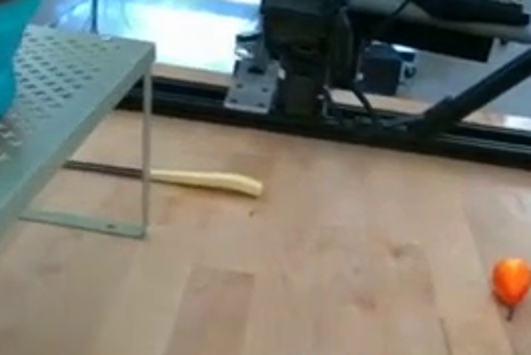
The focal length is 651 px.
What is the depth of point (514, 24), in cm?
103.0
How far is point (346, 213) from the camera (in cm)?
59.6
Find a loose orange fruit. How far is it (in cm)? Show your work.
Pixel: (511, 277)
Endpoints: (511, 259), (511, 315)
Size in pixels = 315 − 259 = 56 px
Real size ≈ 4.4 cm
Distance from the camera = focal length × real size ÷ size in pixels = 651 × 4.4 ÷ 56 = 51.1 cm
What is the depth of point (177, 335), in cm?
43.1
